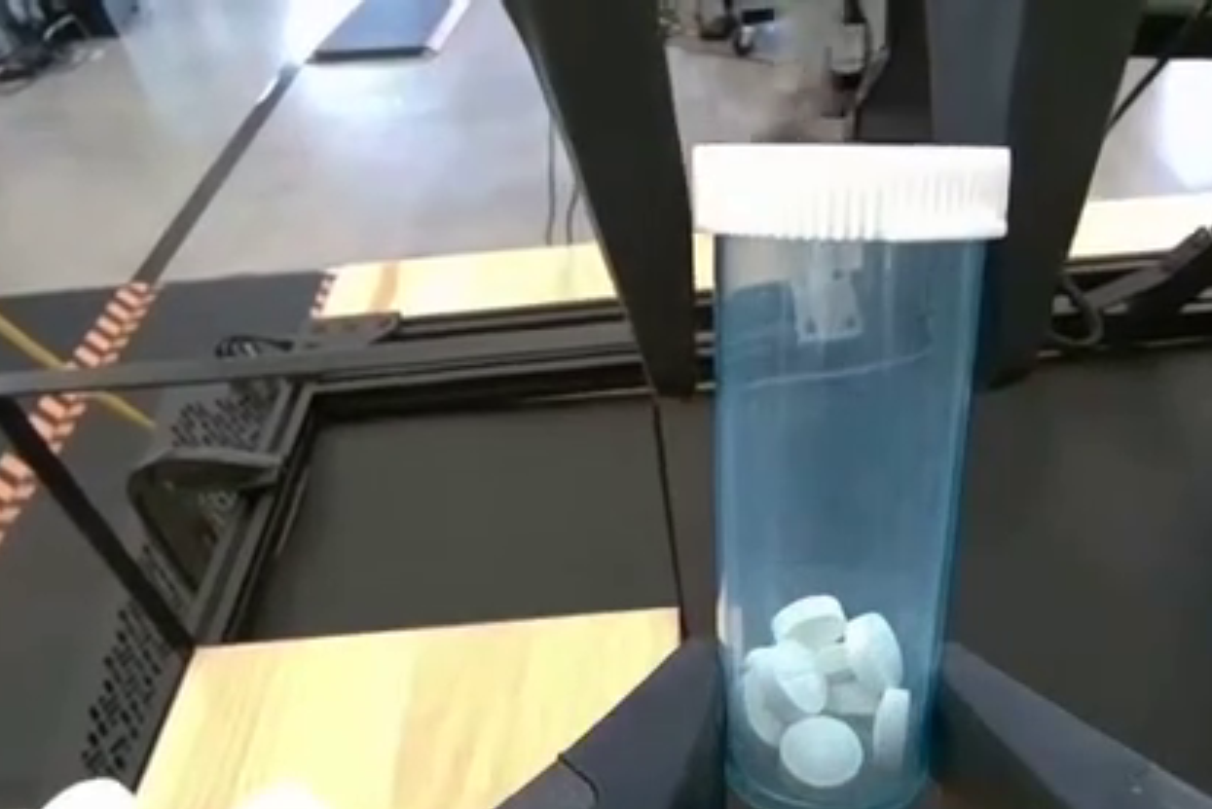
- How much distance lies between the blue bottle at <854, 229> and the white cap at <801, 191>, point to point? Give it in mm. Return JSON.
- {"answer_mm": 5}
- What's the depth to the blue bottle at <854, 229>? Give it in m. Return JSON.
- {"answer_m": 0.080}
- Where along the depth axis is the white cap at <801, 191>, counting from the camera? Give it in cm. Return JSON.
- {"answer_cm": 8.0}
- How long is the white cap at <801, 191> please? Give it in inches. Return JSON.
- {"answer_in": 1.1}
